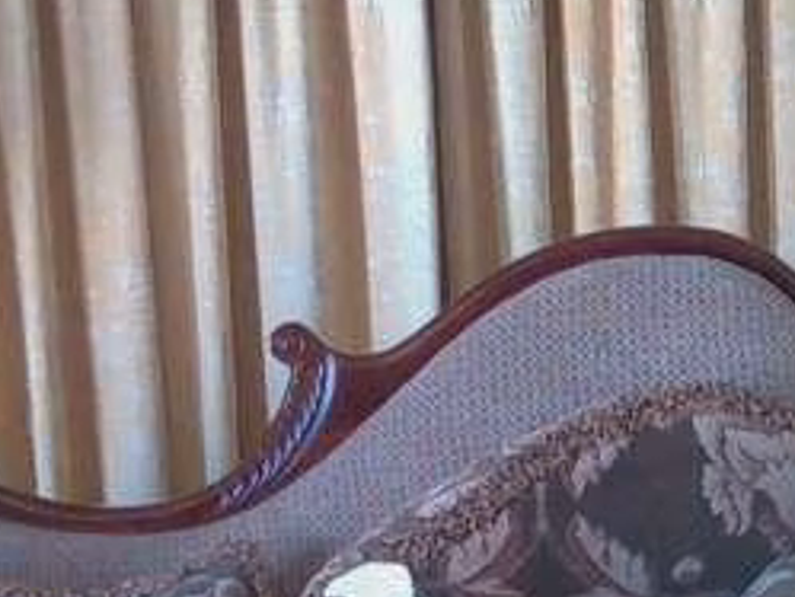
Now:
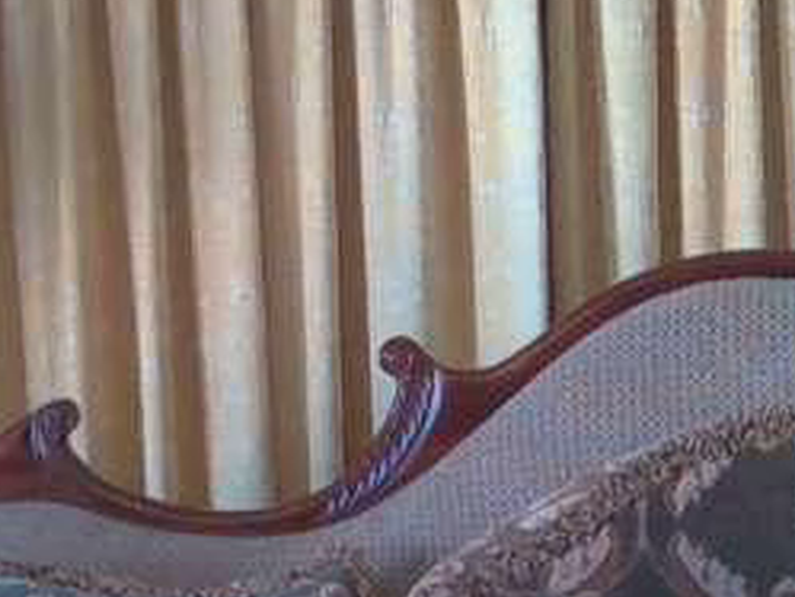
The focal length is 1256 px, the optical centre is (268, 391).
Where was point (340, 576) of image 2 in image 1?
[235, 571]
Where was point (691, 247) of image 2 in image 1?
[582, 226]
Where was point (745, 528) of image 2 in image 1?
[644, 508]
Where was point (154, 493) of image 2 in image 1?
[45, 491]
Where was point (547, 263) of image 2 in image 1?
[439, 245]
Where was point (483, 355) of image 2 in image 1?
[377, 340]
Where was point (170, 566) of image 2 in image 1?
[59, 567]
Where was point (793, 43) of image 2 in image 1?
[678, 21]
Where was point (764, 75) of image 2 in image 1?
[650, 53]
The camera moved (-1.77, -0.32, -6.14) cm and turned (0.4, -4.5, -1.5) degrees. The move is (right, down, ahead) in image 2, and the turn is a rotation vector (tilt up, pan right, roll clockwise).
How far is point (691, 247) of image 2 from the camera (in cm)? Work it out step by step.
Match in image 1: (582, 226)
Lens distortion: small
Without the rotation = (582, 226) rotated by (-0.4, 4.5, 1.5) degrees = (693, 241)
Parallax in y = 241 - 247 = -6 px, too small to triangulate
Estimated depth ≈ 238.8 cm
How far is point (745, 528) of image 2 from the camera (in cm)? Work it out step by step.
Match in image 1: (644, 508)
Lens distortion: small
Without the rotation = (644, 508) rotated by (-0.4, 4.5, 1.5) degrees = (751, 532)
Parallax in x = 751 - 745 = 6 px, too small to triangulate
Estimated depth ≈ 156.7 cm
